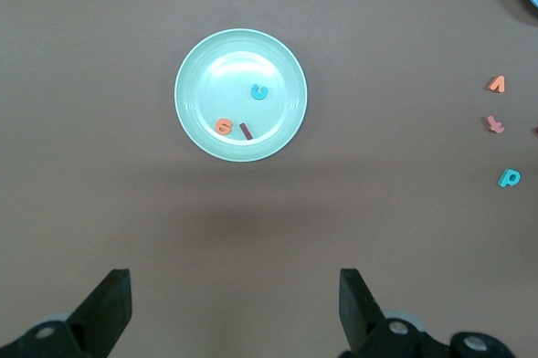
Along the approach direction, how far is the round blue plate at (234, 60) past the fingertips? Tell me briefly.
388mm forward.
side-to-side offset of the round blue plate at (234, 60) from fingertips
Tell me briefly.
I'd say 27mm left.
how much up/down does the arm need to go, in the gripper's own frame, to face the round blue plate at (234, 60) straight on
Tell me briefly.
You need 153mm up.
